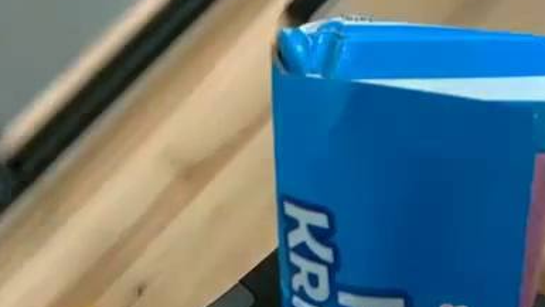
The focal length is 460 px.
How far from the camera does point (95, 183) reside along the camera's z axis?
1.171 ft

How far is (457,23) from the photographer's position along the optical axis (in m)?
0.20

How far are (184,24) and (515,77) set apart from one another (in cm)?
34.6

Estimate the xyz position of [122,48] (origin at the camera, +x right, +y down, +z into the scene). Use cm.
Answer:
(-11.1, -7.8, 36.3)

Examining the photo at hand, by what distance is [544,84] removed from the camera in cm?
4.6

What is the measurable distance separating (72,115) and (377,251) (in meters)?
0.35

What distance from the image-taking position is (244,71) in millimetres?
360

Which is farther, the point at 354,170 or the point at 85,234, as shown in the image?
the point at 85,234

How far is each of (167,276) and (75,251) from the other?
70 millimetres

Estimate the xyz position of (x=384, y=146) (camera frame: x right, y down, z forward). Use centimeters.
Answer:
(1.2, -0.1, 4.8)

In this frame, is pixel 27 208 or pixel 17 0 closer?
pixel 27 208

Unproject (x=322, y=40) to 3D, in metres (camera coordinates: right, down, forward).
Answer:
(0.006, -0.013, 0.052)

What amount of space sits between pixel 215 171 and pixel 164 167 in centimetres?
3.8

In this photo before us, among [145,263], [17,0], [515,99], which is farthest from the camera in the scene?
[17,0]

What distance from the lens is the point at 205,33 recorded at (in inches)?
14.50

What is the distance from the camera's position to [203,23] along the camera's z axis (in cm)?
37.0

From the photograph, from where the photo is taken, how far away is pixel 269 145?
348 millimetres

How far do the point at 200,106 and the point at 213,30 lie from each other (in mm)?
62

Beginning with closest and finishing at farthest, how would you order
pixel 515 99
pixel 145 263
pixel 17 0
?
pixel 515 99, pixel 145 263, pixel 17 0

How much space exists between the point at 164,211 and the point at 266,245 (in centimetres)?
7.9

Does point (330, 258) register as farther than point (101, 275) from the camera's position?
No

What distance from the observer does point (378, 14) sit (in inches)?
7.94

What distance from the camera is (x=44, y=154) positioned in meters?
0.35
